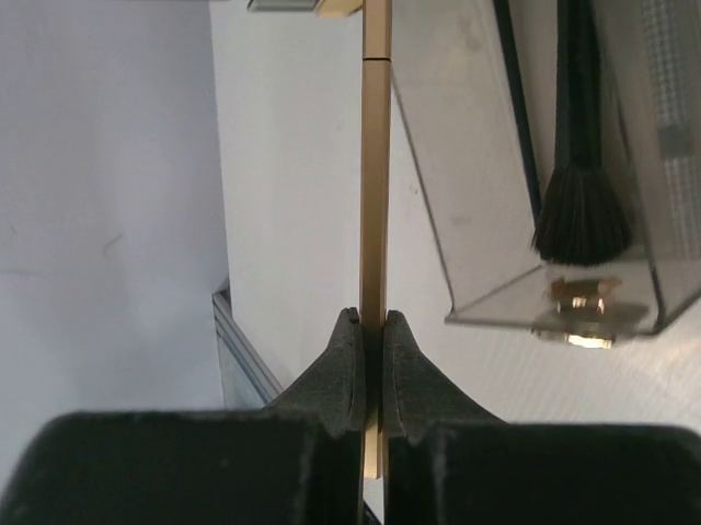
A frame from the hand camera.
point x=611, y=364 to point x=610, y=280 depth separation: 4 cm
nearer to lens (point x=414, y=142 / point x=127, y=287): point x=414, y=142
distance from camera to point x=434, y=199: 26 cm
